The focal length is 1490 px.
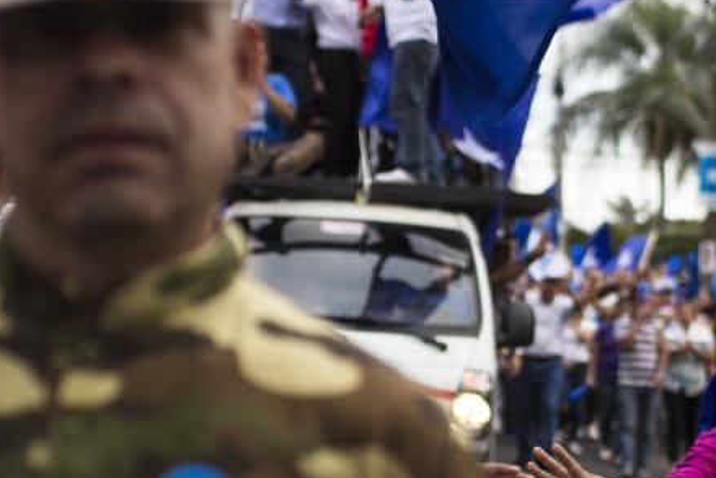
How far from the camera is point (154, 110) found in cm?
140

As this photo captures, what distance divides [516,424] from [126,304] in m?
13.4

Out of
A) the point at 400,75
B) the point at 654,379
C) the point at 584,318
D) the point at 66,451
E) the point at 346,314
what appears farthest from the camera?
the point at 584,318

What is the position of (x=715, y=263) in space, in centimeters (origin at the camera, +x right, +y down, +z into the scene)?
(534, 37, 2224)

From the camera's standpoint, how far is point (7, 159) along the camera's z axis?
4.80 ft

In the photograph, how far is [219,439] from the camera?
1.35m

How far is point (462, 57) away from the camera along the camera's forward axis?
5968mm

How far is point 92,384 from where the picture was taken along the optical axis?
1376 mm

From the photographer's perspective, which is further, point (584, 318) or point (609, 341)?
point (584, 318)

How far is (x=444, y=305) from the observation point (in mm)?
9182

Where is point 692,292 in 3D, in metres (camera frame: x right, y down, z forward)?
(6.04, 0.97, 26.88)

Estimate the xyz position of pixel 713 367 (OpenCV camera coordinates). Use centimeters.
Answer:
(415, 150, 1730)

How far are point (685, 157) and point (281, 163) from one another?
38053 mm

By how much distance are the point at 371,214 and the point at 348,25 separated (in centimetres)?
255

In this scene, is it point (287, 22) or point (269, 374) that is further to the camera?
point (287, 22)

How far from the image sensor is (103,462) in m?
1.34

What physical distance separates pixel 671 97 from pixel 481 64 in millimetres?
36657

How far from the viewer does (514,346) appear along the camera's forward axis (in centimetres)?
923

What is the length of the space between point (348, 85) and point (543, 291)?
4.80 metres

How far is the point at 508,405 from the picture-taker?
50.5ft

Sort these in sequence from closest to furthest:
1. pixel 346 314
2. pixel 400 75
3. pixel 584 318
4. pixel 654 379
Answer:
pixel 346 314, pixel 400 75, pixel 654 379, pixel 584 318

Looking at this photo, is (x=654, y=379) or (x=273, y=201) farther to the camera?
(x=654, y=379)

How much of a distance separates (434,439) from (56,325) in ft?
1.25
